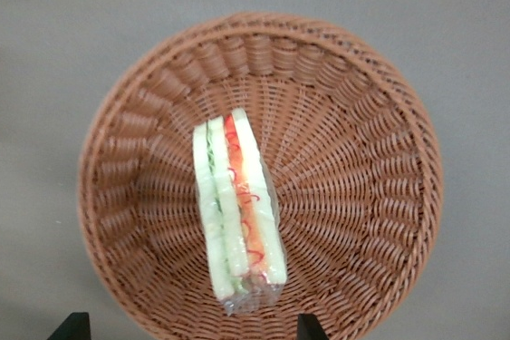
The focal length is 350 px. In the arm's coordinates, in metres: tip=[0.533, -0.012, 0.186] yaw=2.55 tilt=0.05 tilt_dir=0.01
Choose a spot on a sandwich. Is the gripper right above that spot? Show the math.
Sandwich: pixel (238, 209)
Where the gripper would land: (207, 267)
Error right in the image ≈ 0.020 m
Error up in the image ≈ 0.034 m
Image right, in the arm's axes = (cos(yaw), sin(yaw)) = (cos(2.55), sin(2.55)) = (-0.830, 0.558)
Image up, in the arm's axes = (-sin(yaw), cos(yaw)) = (-0.558, -0.830)
Move = error right * image right + error up * image up = 0.020 * (-0.830, 0.558) + 0.034 * (-0.558, -0.830) = (-0.036, -0.017) m
New position = tip + move = (0.533, -0.012) + (-0.036, -0.017) = (0.497, -0.029) m
Distance to move = sqrt((-0.036)^2 + (-0.017)^2) = 0.040 m
Lined up (within 0.02 m)? 0.040 >= 0.02, so no
